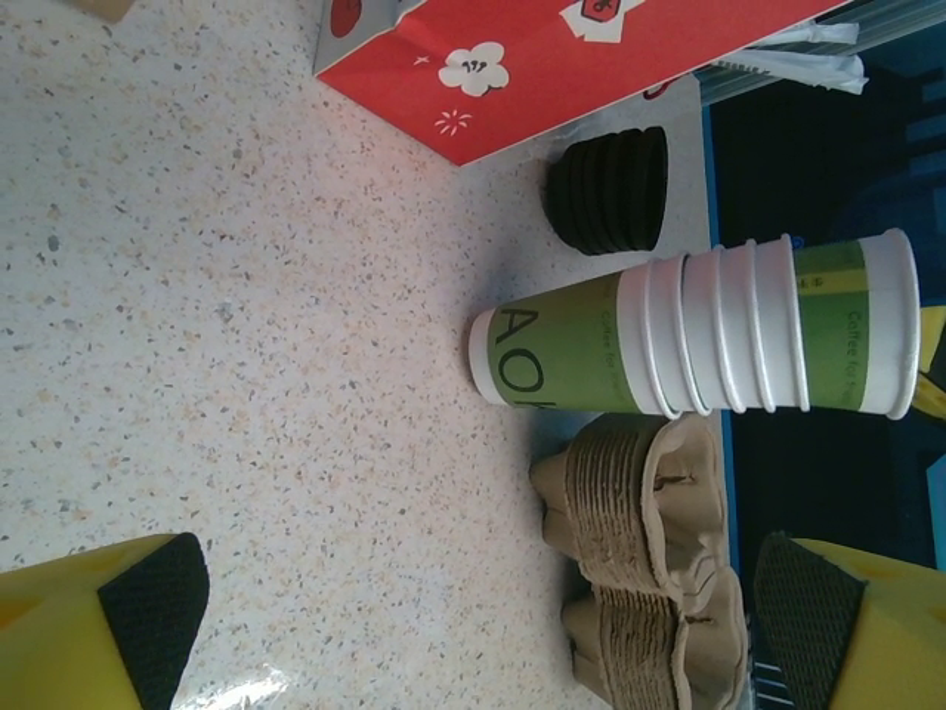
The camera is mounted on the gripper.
Q: How far from the camera would you say the cup at column 859, row 289 is?
A: 20.8 centimetres.
Q: left or right to line up w/ the cup at column 859, row 289?
A: Right.
